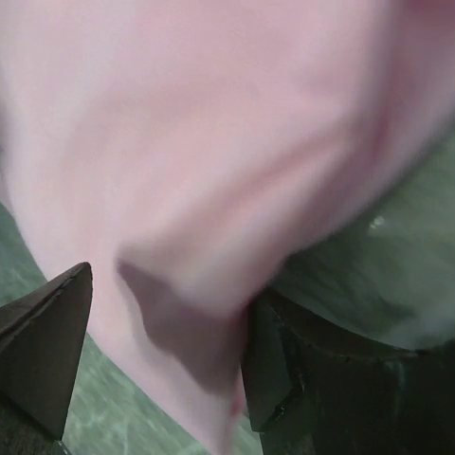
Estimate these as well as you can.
Tell me the sideways offset of the pink cloth seen at x=193, y=142 relative to the end effector. Report lengths in cm. Answer: 1.2 centimeters to the right
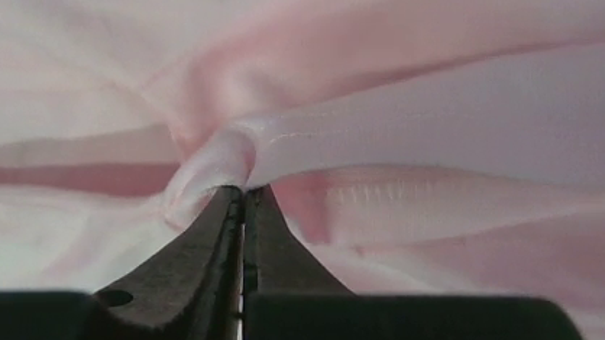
Tell me the sideways offset of the pink t-shirt seen at x=226, y=159 relative to the end effector. Report lengths in cm. Answer: 0.8 centimeters to the left
